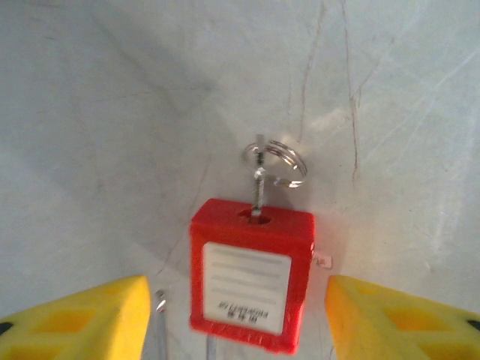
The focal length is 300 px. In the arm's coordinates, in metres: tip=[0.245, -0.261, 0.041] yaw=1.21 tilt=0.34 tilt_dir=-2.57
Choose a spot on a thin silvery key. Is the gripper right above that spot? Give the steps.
Thin silvery key: at (259, 187)
Spot straight below the gripper: (239, 290)
Error right in the image ≈ 0.003 m
Error up in the image ≈ 0.029 m
Image right, in the arm's axes = (cos(yaw), sin(yaw)) = (cos(1.21), sin(1.21)) = (0.353, 0.936)
Image up, in the arm's axes = (-sin(yaw), cos(yaw)) = (-0.936, 0.353)
Move = error right · image right + error up · image up = 0.003 · (0.353, 0.936) + 0.029 · (-0.936, 0.353) = (-0.026, 0.013) m
Target = tip + move = (0.245, -0.261) + (-0.026, 0.013) = (0.219, -0.248) m
Length of the move = √((-0.026)² + 0.013²) = 0.029 m
Lined up (within 0.02 m)? 0.029 ≥ 0.02, so no
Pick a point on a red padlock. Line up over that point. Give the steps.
Red padlock: at (251, 274)
Spot straight below the gripper: (239, 290)
Error right in the image ≈ 0.004 m
Error up in the image ≈ 0.006 m
Image right, in the arm's axes = (cos(yaw), sin(yaw)) = (cos(1.21), sin(1.21)) = (0.353, 0.936)
Image up, in the arm's axes = (-sin(yaw), cos(yaw)) = (-0.936, 0.353)
Move = error right · image right + error up · image up = 0.004 · (0.353, 0.936) + 0.006 · (-0.936, 0.353) = (-0.004, 0.006) m
Target = tip + move = (0.245, -0.261) + (-0.004, 0.006) = (0.241, -0.255) m
Length of the move = √((-0.004)² + 0.006²) = 0.007 m
Lined up before the move (within 0.02 m)? 0.007 < 0.02, so yes
